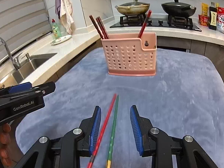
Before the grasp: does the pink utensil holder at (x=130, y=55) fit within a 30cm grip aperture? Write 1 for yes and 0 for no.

1

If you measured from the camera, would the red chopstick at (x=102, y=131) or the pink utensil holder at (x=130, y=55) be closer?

The red chopstick.

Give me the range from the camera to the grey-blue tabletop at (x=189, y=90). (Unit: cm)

32cm.

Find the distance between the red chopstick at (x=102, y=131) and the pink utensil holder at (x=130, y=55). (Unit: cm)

25cm.

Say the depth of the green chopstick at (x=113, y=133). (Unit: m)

0.26m.

